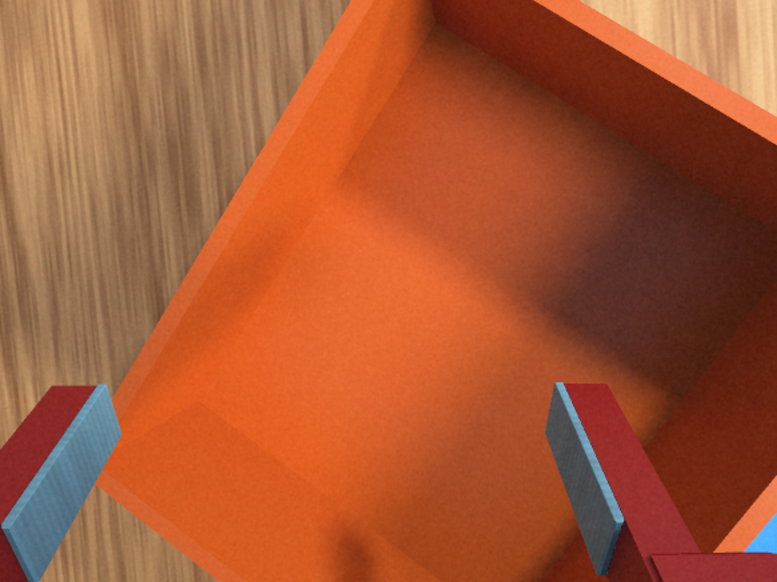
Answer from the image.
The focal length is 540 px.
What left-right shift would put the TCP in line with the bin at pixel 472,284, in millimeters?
Right: 45 millimeters.
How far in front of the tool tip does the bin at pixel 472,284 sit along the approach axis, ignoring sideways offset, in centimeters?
Roughly 8.7 centimeters.
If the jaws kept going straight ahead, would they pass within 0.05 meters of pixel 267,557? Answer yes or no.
No.
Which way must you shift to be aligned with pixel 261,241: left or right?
Left.
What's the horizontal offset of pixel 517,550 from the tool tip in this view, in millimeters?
Right: 62 millimeters.
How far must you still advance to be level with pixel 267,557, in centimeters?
Roughly 1.8 centimeters.
